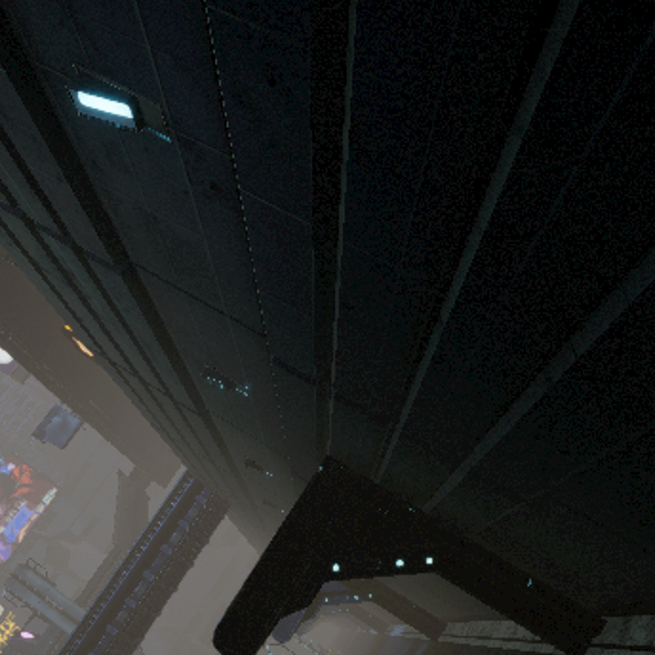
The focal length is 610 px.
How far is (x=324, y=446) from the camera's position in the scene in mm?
10390

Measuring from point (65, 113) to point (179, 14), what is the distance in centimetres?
246

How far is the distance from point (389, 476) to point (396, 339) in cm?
427

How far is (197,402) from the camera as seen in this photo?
42.8 feet

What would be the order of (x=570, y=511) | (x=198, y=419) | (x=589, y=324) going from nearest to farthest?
(x=589, y=324) → (x=570, y=511) → (x=198, y=419)

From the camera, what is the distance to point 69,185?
691 centimetres

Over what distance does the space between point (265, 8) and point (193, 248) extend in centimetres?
377

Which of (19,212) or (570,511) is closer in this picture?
(570,511)

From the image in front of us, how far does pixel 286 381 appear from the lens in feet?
27.1

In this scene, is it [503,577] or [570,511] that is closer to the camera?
[570,511]

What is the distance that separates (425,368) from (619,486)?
88.1 inches

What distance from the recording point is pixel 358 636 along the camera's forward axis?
53.7 meters

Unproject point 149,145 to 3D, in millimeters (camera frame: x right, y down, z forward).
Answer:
(-1623, -1581, 5718)

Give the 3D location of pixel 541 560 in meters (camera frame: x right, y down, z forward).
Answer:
(3.26, 3.60, 9.16)

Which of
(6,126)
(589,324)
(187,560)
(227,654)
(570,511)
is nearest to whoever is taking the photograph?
(589,324)

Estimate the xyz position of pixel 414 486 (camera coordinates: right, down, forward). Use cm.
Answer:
(127, 240, 892)

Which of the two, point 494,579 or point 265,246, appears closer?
point 265,246

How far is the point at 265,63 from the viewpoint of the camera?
3807mm

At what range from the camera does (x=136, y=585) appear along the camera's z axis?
969 inches

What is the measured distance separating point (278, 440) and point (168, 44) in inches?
353

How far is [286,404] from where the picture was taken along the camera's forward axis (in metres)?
9.14

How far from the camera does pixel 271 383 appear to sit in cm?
947

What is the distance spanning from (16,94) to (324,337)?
371 centimetres
